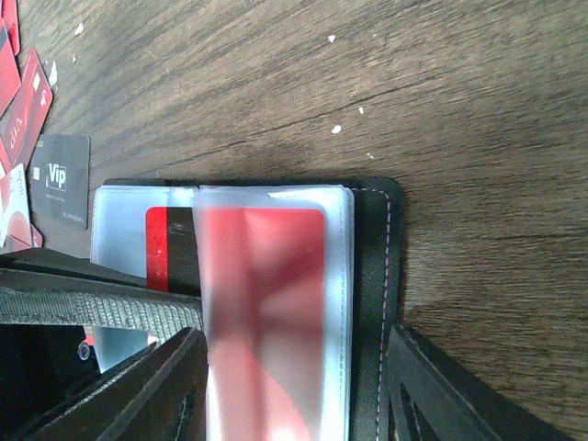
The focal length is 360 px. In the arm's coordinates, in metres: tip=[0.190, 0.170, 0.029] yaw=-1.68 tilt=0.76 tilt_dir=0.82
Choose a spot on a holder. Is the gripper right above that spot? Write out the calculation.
Holder: at (372, 276)
Going straight down, the gripper lands at: (308, 344)
Gap right in the image ≈ 0.015 m
Gap up in the image ≈ 0.019 m
Image right, in the arm's axes = (cos(yaw), sin(yaw)) = (cos(-1.68), sin(-1.68)) = (-0.109, -0.994)
Image up, in the arm's axes = (-sin(yaw), cos(yaw)) = (0.994, -0.109)
Move = gap right × image right + gap up × image up = 0.015 × (-0.109, -0.994) + 0.019 × (0.994, -0.109) = (0.017, -0.017) m
New position = tip + move = (0.190, 0.170) + (0.017, -0.017) = (0.207, 0.153) m
Distance to move = √(0.017² + (-0.017)²) = 0.024 m
Lined up (within 0.02 m)? 0.024 ≥ 0.02, so no
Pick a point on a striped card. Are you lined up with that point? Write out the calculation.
Striped card: at (158, 243)
Going straight down, the gripper lands at: (308, 344)
Gap right in the image ≈ -0.045 m
Gap up in the image ≈ 0.026 m
Image right, in the arm's axes = (cos(yaw), sin(yaw)) = (cos(-1.68), sin(-1.68)) = (-0.109, -0.994)
Image up, in the arm's axes = (-sin(yaw), cos(yaw)) = (0.994, -0.109)
Move = gap right × image right + gap up × image up = -0.045 × (-0.109, -0.994) + 0.026 × (0.994, -0.109) = (0.031, 0.042) m
New position = tip + move = (0.190, 0.170) + (0.031, 0.042) = (0.221, 0.212) m
Distance to move = √(0.031² + 0.042²) = 0.052 m
Lined up (within 0.02 m)? 0.052 ≥ 0.02, so no
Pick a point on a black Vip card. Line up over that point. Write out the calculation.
Black Vip card: at (60, 179)
Going straight down, the gripper lands at: (308, 344)
Gap right in the image ≈ -0.195 m
Gap up in the image ≈ 0.058 m
Image right, in the arm's axes = (cos(yaw), sin(yaw)) = (cos(-1.68), sin(-1.68)) = (-0.109, -0.994)
Image up, in the arm's axes = (-sin(yaw), cos(yaw)) = (0.994, -0.109)
Move = gap right × image right + gap up × image up = -0.195 × (-0.109, -0.994) + 0.058 × (0.994, -0.109) = (0.079, 0.188) m
New position = tip + move = (0.190, 0.170) + (0.079, 0.188) = (0.269, 0.358) m
Distance to move = √(0.079² + 0.188²) = 0.204 m
Lined up before the move (within 0.02 m)? 0.204 ≥ 0.02, so no
